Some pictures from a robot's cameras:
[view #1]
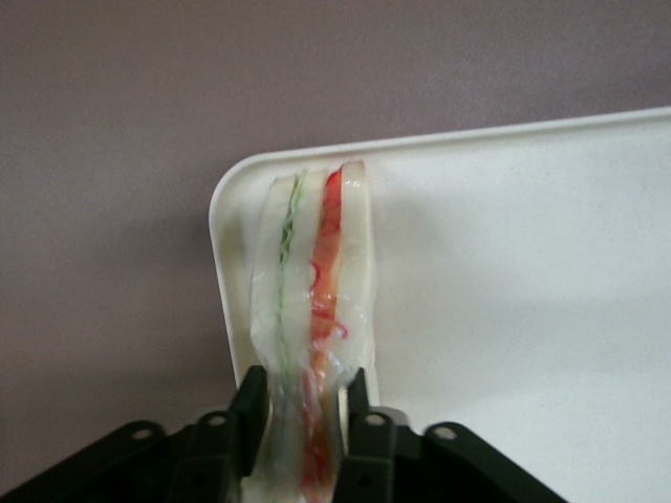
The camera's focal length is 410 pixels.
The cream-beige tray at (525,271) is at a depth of 20 cm.
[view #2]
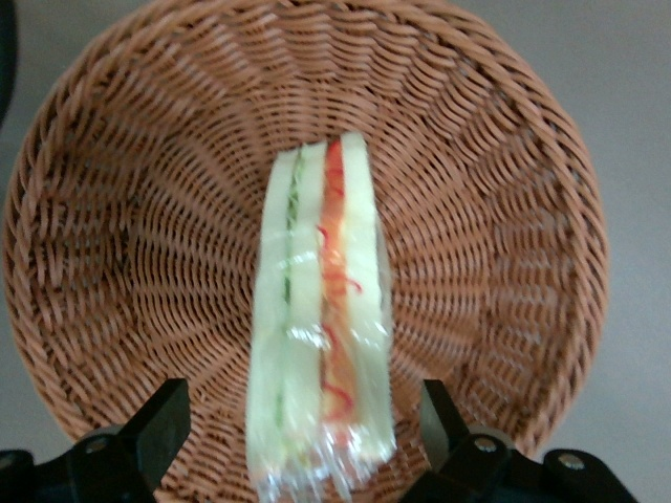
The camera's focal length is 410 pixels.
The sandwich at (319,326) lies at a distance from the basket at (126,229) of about 15 cm.
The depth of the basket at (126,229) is 24 cm.
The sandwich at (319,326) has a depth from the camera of 14 cm.
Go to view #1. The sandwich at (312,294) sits 15 cm from the camera.
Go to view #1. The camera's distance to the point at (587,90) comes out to 18 cm.
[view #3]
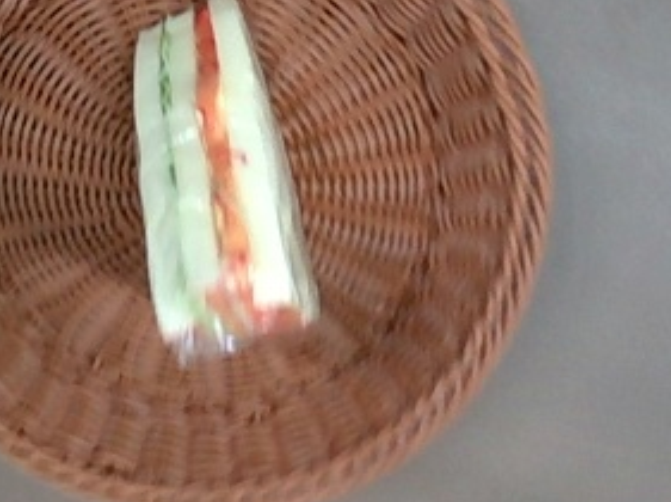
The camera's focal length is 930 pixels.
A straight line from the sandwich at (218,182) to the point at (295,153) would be 8 cm long.
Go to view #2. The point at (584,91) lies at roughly 23 cm from the camera.
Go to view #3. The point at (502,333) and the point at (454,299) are 3 cm apart.
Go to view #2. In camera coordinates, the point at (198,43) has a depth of 19 cm.
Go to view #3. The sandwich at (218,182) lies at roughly 34 cm from the camera.
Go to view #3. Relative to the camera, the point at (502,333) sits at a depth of 40 cm.
